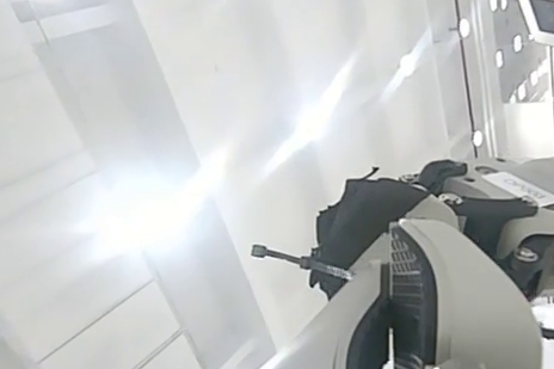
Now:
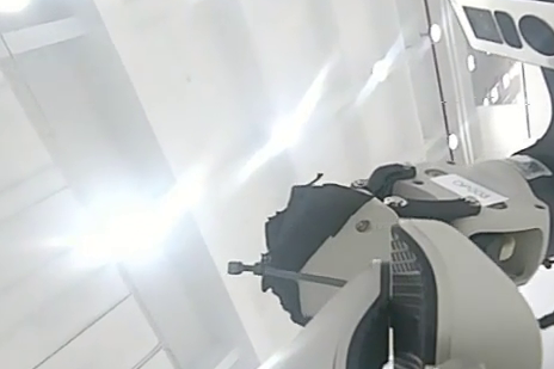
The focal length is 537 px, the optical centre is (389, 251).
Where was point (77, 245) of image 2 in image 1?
[103, 228]
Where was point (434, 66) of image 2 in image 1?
[461, 61]
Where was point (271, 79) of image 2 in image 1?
[298, 70]
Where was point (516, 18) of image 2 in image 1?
out of view
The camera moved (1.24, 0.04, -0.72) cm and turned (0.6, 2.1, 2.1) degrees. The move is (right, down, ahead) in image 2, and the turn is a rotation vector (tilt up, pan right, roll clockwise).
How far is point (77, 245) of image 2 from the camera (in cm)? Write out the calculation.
Same point in image 1: (103, 228)
Lens distortion: small
Corrected for the turn = (103, 228) rotated by (-0.6, -2.1, -2.1) degrees = (77, 244)
Shift in y = 244 - 245 = -1 px, too small to triangulate
Estimated depth: about 422.6 cm
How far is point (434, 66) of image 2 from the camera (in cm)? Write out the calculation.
Same point in image 1: (461, 61)
Lens distortion: small
Corrected for the turn = (461, 61) rotated by (-0.6, -2.1, -2.1) degrees = (434, 66)
Shift in x = 434 - 434 = 0 px, too small to triangulate
Estimated depth: about 786.9 cm
